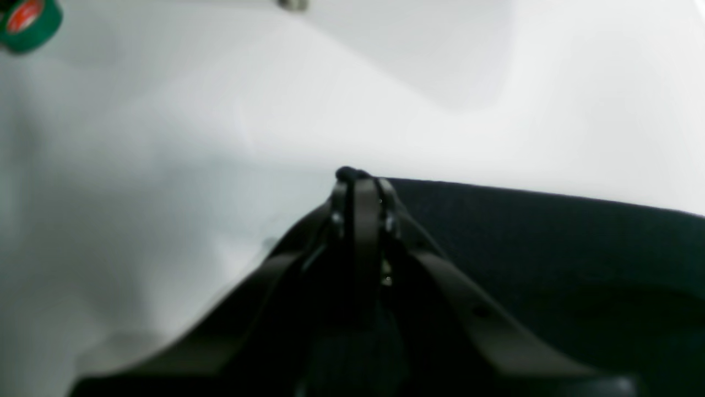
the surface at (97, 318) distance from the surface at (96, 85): 16.3 cm
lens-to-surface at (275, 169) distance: 21.6 cm
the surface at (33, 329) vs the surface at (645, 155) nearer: the surface at (33, 329)
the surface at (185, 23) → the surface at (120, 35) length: 4.8 cm
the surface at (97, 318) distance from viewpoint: 18.1 cm
